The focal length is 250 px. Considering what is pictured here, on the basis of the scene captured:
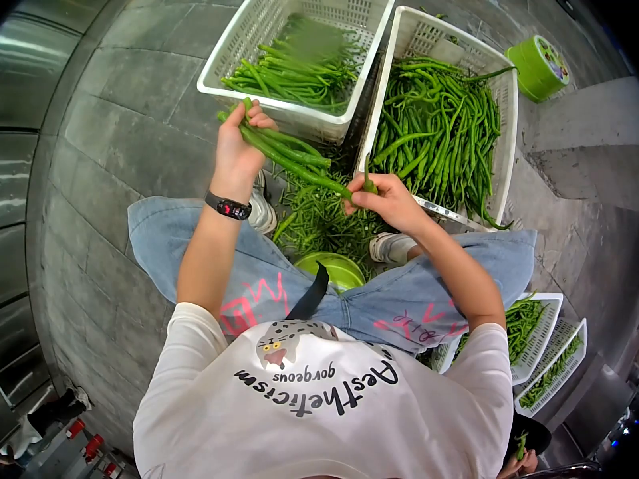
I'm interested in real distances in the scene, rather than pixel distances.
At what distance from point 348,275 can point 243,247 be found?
13.04 inches

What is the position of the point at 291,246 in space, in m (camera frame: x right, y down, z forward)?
(-0.091, 0.023, 0.798)

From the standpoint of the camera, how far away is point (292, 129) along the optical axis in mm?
697

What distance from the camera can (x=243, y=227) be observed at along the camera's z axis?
41.4 cm

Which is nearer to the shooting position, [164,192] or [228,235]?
[228,235]

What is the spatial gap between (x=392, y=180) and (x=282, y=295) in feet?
0.86

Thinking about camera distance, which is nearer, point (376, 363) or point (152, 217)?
point (376, 363)

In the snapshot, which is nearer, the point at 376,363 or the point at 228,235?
the point at 376,363

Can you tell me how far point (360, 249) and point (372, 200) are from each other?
48.9 cm

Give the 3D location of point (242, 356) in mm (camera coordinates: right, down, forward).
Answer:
(-101, 157, 289)

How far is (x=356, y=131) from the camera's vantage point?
2.441ft

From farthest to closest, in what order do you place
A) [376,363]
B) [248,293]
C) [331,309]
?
[331,309]
[248,293]
[376,363]

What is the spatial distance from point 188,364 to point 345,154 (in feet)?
2.35

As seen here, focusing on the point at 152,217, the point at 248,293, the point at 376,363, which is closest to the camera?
the point at 376,363

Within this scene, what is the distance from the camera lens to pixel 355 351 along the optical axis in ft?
0.92

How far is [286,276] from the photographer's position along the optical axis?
0.42 metres

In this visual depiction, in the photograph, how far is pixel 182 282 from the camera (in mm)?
310

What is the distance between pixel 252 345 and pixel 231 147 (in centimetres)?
27.3

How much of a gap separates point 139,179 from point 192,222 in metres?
0.72

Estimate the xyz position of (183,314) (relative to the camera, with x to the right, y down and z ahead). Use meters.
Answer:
(-0.188, 0.105, 0.291)

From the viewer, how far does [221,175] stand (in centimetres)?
28.2

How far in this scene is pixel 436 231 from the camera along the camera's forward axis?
0.31 m

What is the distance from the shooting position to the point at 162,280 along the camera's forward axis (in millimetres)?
336
